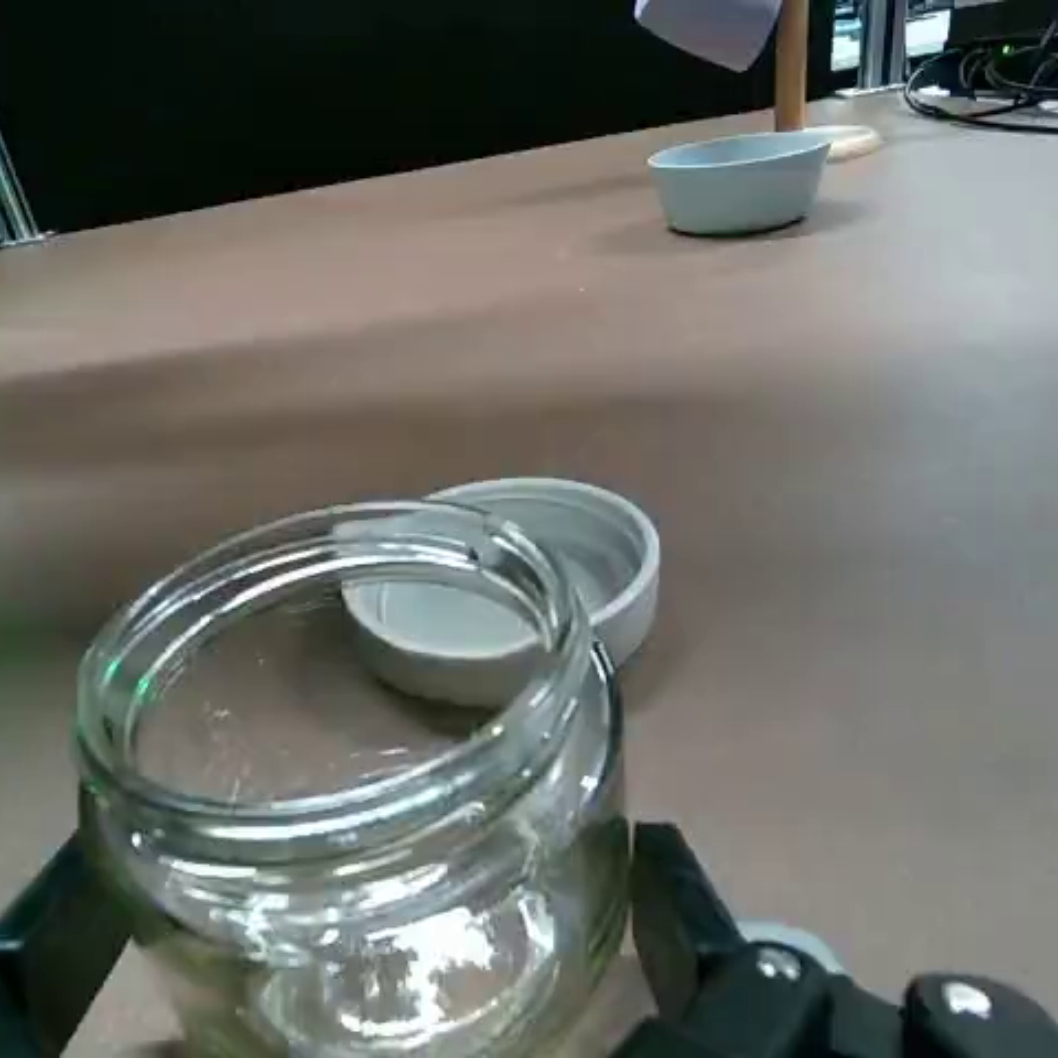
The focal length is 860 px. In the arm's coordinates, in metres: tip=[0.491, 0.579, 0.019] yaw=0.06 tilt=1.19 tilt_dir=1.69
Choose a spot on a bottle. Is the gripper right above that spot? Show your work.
Bottle: pixel (355, 814)
Spot straight below the gripper: (404, 899)
Error right in the picture ≈ 0.004 m
Error up in the picture ≈ -0.029 m (measured in the arm's xy plane; from this camera angle, the point appears above the landing spot)
Picture right, in the arm's axes = (cos(yaw), sin(yaw)) = (cos(0.06), sin(0.06)) = (0.998, 0.060)
Picture up, in the arm's axes = (-sin(yaw), cos(yaw)) = (-0.060, 0.998)
Move = error right × picture right + error up × picture up = 0.004 × (0.998, 0.060) + (-0.029) × (-0.060, 0.998) = (0.006, -0.029) m
Goal = tip + move = (0.491, 0.579) + (0.006, -0.029) = (0.497, 0.550) m
Length of the move = √(0.006² + (-0.029)²) = 0.030 m
Lined up (within 0.02 m)? 0.030 ≥ 0.02, so no
